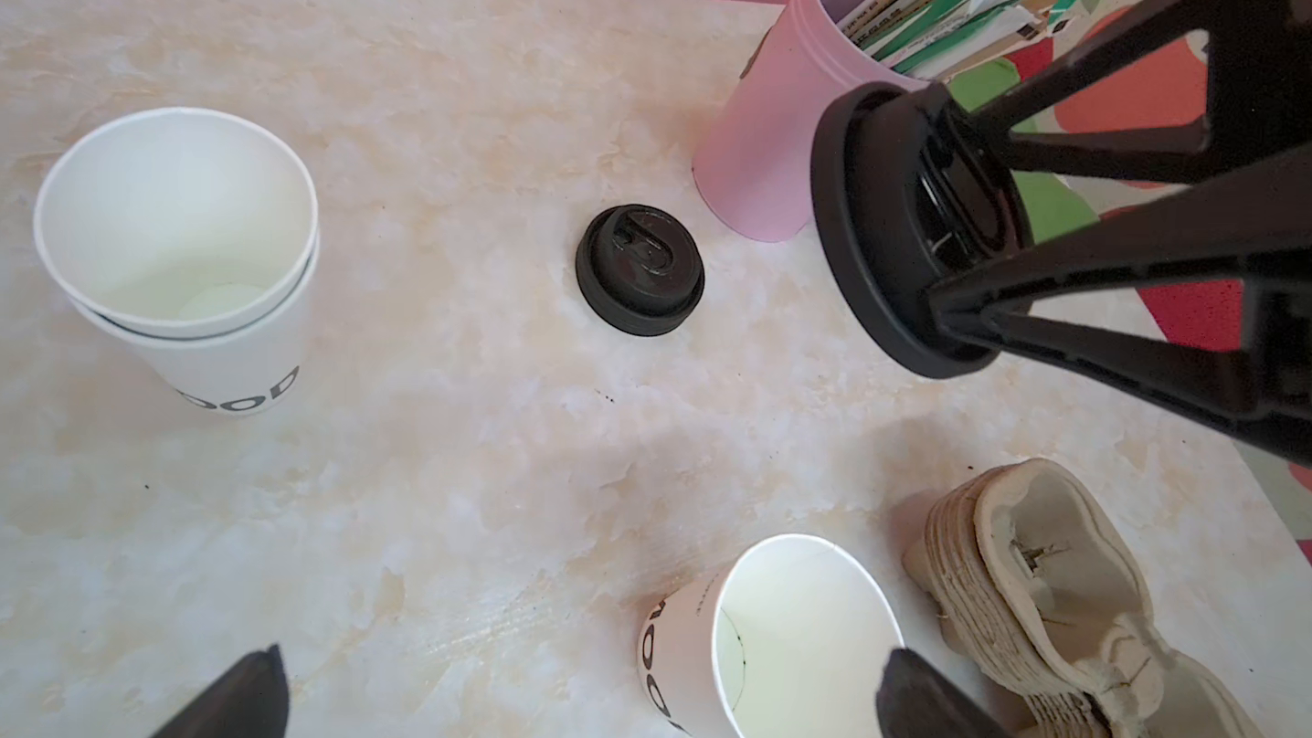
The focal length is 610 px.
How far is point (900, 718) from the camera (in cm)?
8.9
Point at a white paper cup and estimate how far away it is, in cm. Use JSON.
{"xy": [767, 642], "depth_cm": 32.6}
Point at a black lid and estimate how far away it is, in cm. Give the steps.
Location: (639, 265)
Edges: (588, 228), (691, 310)
Apparent size = sqrt((691 - 588)^2 + (310 - 228)^2) = 132 px
Actual size: about 8.5 cm
Depth = focal length * actual size / apparent size = 610 * 8.5 / 132 = 39.3 cm
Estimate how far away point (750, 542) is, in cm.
37.4
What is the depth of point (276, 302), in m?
0.232
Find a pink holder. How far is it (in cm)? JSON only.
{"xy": [749, 166], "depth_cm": 43.5}
